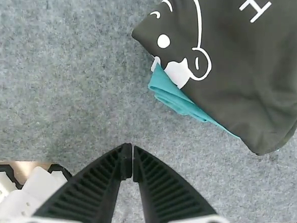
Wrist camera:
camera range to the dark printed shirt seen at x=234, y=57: 19.4 cm
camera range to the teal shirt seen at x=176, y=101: 20.5 cm
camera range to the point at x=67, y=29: 21.5 cm
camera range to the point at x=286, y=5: 18.1 cm
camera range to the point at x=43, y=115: 23.1 cm
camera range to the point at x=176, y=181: 10.1 cm
